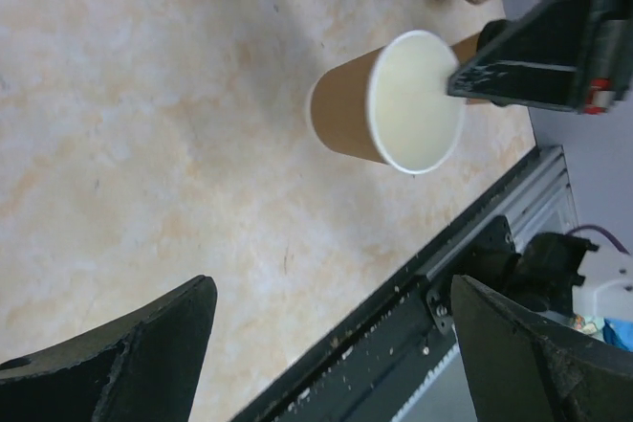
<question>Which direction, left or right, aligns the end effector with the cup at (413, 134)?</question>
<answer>right</answer>
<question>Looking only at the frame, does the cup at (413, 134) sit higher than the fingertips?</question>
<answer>yes</answer>
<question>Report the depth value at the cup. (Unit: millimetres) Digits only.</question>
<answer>289</answer>
